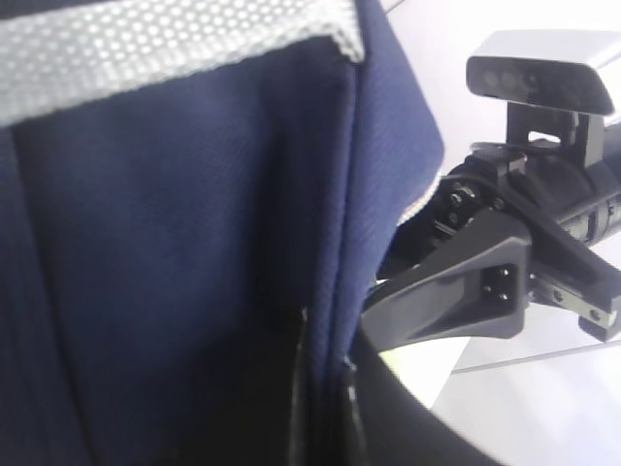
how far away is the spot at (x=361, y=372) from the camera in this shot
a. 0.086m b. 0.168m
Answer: a
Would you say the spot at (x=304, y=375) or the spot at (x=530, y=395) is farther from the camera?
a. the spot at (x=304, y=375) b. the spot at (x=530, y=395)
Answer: b
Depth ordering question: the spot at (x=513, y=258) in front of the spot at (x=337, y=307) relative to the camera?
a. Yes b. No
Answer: b
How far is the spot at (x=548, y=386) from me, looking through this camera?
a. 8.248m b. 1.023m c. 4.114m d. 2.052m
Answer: b
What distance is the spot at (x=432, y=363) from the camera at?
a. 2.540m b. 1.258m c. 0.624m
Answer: c
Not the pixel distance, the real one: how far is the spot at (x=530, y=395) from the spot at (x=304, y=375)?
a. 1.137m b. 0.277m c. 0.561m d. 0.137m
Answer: a
